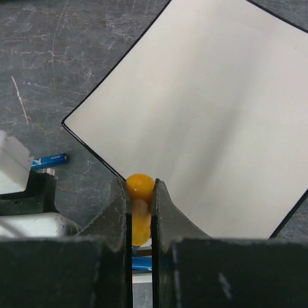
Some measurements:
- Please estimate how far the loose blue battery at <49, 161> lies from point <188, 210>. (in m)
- About 0.15 m, straight-line.
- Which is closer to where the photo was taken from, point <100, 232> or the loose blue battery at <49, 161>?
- Point <100, 232>, I think.
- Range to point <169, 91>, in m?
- 0.26 m or so.
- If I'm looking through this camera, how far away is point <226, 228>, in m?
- Roughly 0.23 m.
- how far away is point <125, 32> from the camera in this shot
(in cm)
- 30 cm.
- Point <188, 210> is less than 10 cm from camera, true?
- No.
